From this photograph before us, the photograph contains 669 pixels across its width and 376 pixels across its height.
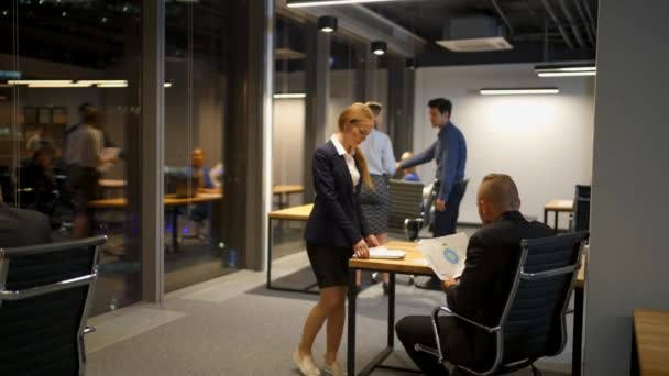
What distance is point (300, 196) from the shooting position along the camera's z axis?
7824 mm

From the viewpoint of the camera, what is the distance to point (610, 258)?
2.67 meters

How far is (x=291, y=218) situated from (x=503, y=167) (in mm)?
6727

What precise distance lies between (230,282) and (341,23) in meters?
3.99

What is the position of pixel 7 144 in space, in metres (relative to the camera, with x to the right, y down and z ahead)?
(-2.02, -0.27, 3.96)

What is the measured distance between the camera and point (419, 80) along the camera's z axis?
11969mm

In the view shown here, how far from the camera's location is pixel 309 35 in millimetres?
7777

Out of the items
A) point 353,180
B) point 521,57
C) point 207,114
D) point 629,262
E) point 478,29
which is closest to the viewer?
point 629,262

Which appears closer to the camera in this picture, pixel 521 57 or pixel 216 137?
pixel 216 137

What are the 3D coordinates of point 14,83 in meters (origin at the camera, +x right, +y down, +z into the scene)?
(-1.98, -0.65, 3.98)

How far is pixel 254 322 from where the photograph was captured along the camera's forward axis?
478 cm

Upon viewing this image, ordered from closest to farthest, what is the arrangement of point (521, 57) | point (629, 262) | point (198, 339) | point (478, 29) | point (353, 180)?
point (629, 262), point (353, 180), point (198, 339), point (478, 29), point (521, 57)

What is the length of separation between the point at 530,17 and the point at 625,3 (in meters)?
8.29

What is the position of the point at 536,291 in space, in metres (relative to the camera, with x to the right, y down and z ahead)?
(0.83, 0.43, 2.64)

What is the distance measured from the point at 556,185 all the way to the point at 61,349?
10036 millimetres

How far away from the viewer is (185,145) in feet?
19.1

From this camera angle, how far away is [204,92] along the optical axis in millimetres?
6117

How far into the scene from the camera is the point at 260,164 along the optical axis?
22.1 ft

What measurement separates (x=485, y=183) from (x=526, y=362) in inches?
31.6

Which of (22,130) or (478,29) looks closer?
(22,130)

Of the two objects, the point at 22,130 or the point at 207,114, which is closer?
the point at 22,130

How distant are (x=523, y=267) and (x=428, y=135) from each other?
31.4 feet

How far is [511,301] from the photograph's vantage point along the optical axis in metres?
2.55
